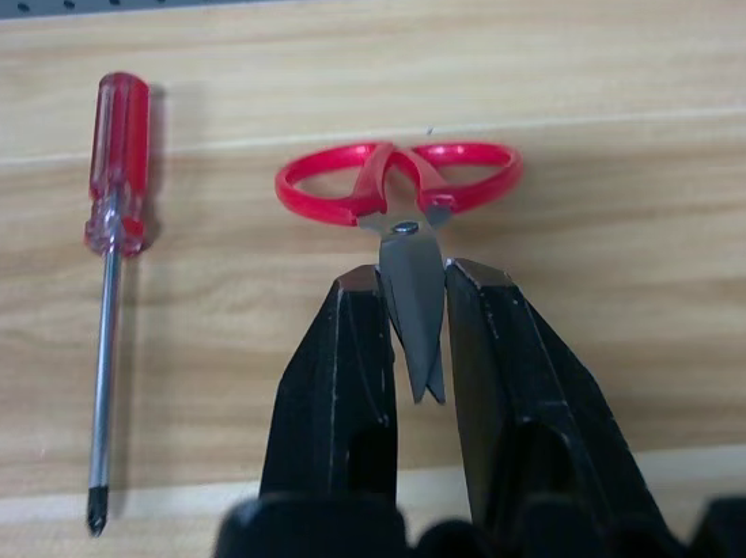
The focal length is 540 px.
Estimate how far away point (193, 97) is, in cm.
25.7
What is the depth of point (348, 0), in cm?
28.5
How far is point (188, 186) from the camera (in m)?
0.230
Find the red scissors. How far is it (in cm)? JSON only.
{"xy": [412, 259], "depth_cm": 10.3}
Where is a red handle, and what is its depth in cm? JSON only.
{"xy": [375, 156], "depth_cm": 20.5}
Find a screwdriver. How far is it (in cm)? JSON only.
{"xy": [118, 163], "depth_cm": 21.6}
